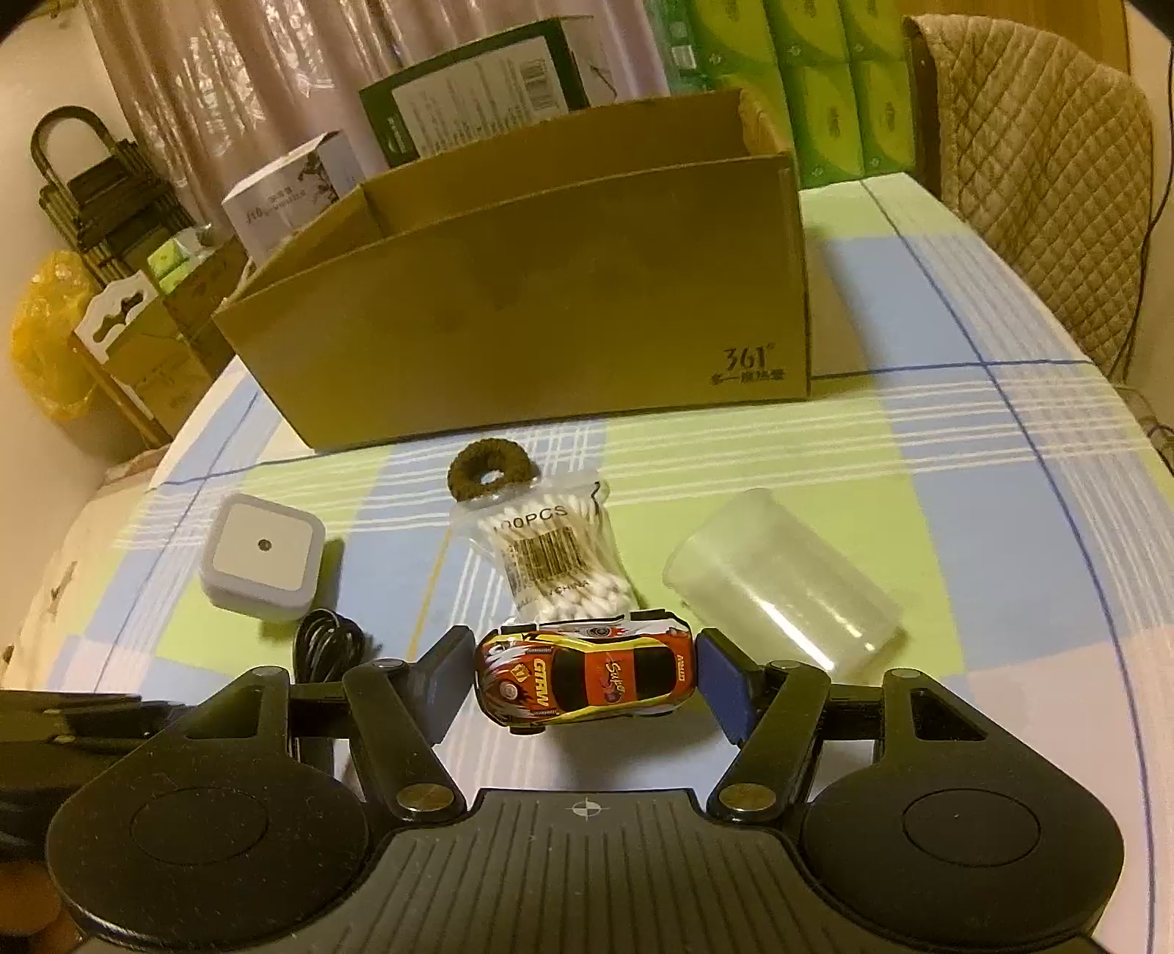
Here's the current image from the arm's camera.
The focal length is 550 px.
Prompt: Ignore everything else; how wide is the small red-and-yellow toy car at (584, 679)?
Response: I'd put it at 2.4 cm.

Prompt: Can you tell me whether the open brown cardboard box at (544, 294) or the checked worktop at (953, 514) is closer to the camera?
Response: Closer: the checked worktop

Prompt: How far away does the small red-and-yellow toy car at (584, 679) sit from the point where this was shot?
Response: Somewhere near 12.3 cm.

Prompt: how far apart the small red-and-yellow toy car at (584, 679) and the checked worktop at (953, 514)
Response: My estimate is 17.9 cm.

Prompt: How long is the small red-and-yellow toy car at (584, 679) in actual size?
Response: Estimated 5.3 cm.

